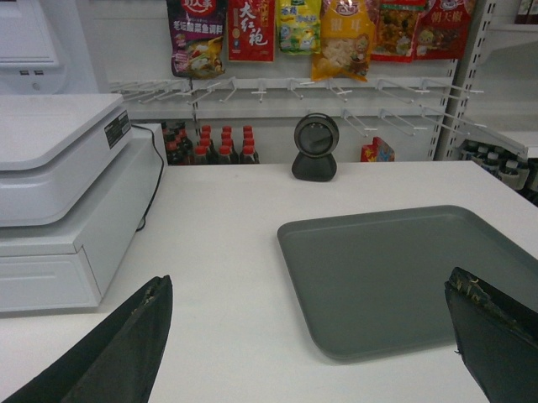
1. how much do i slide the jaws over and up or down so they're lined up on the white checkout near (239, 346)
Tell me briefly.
Move the gripper 4.6 cm to the left and 24.3 cm down.
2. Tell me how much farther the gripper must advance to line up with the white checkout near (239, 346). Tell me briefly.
Looks like 16.5 cm.
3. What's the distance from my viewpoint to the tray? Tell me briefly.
Approximately 46.1 cm.
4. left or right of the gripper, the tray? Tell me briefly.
Right!
